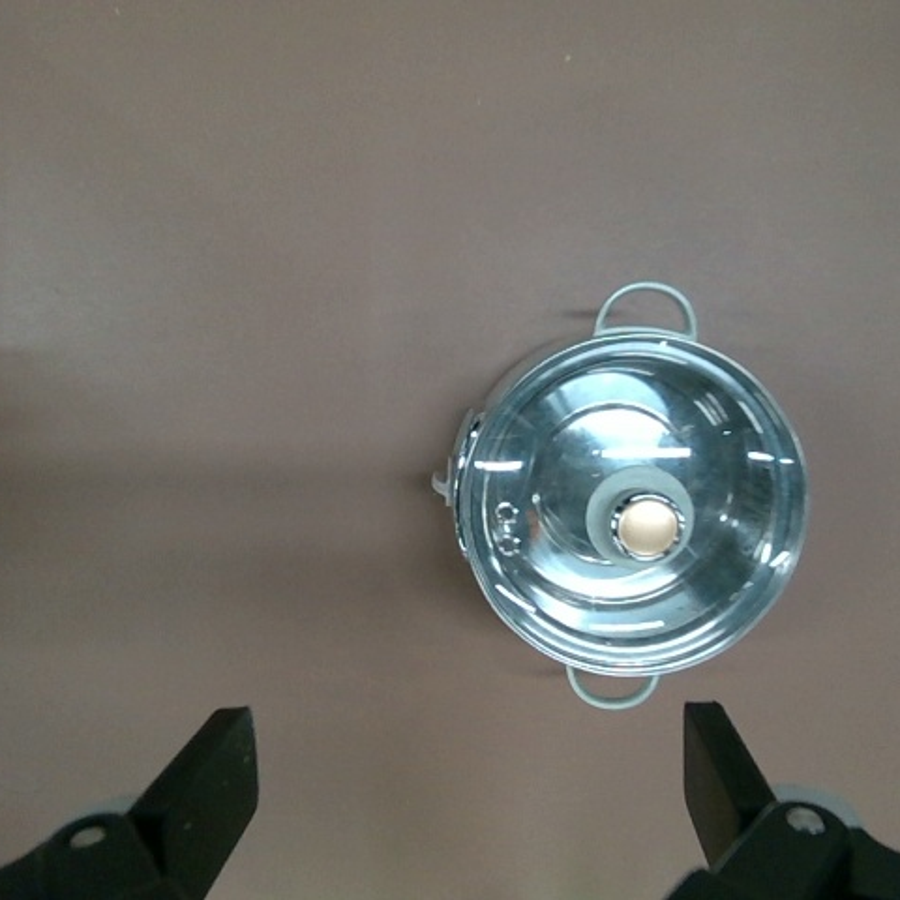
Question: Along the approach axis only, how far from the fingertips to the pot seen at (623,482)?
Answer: Estimated 30.9 cm.

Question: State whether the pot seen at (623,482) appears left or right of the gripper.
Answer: Should be right.

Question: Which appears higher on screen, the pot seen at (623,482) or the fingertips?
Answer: In the photo, the pot seen at (623,482) appears higher than the fingertips.

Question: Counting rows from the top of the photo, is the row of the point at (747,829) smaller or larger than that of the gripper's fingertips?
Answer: The row number is larger for the point at (747,829).

